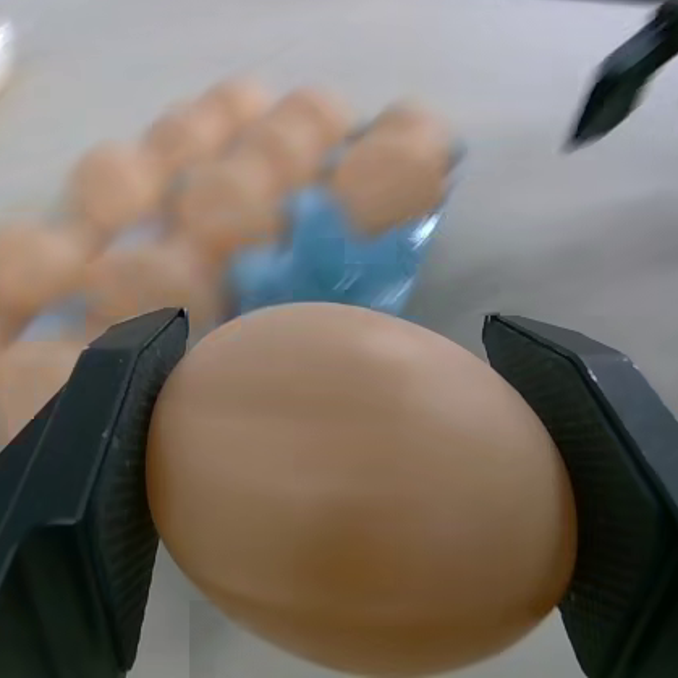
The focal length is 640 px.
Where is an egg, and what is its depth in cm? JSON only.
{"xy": [360, 492], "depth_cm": 6.5}
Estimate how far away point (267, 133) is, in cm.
26.8
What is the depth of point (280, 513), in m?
0.07
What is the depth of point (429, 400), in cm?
7.0
